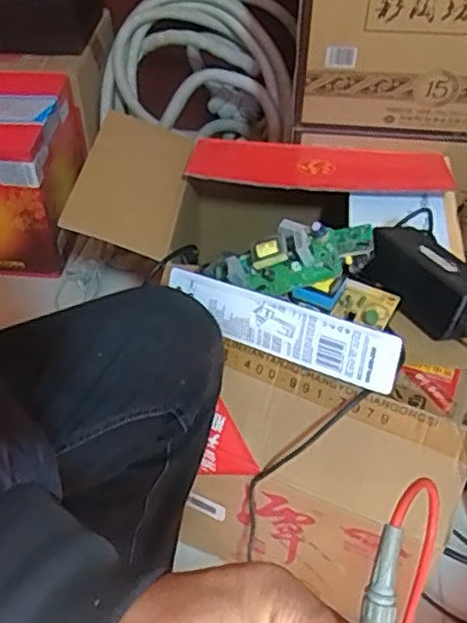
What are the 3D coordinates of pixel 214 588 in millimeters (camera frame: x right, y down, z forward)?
(-7, 98, 243)

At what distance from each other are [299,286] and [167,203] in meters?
0.342

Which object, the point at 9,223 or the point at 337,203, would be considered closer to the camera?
the point at 337,203

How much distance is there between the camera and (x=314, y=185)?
37.45 inches

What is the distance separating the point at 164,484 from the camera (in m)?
0.629

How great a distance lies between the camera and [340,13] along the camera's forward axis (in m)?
0.875

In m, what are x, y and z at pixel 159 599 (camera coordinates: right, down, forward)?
(-0.026, 0.101, 0.239)

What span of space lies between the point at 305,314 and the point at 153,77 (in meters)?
0.833

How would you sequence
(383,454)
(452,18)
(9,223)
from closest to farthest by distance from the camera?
(383,454) → (452,18) → (9,223)

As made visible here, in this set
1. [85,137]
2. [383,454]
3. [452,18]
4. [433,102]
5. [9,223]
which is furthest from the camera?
[85,137]

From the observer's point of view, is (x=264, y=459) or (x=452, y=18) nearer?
(x=264, y=459)

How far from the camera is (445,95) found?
95.4 cm

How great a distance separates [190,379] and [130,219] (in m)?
0.354

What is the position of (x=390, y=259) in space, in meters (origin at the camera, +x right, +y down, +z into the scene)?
(0.172, -0.058, 0.756)

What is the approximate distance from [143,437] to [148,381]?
2.15 inches

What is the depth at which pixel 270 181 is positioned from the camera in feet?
3.121

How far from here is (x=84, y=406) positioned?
546mm

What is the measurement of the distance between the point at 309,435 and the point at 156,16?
914 millimetres

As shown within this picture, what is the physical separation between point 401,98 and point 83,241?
60.3 centimetres

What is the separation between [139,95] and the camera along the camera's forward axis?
1.292 meters

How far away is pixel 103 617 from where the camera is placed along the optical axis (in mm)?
235

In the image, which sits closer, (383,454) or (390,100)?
(383,454)

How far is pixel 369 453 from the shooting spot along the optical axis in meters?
0.632
